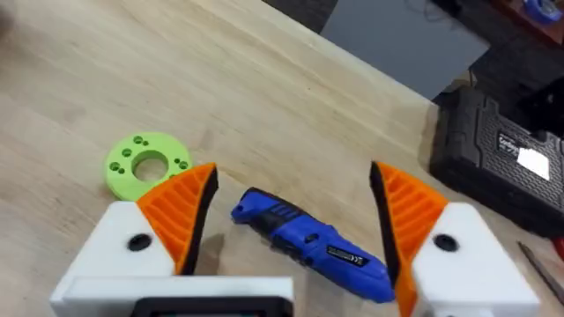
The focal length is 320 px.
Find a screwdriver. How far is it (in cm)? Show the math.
Pixel: (310, 245)
Endpoints: (306, 266), (330, 225)
Apparent span = sqrt((330 - 306)^2 + (266 - 225)^2) = 48 px
Physical span: about 5.3 cm
Distance = focal length * physical span / apparent span = 320 * 5.3 / 48 = 35.3 cm
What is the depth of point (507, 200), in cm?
47.5
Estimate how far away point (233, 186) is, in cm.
39.3
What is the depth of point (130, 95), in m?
0.405
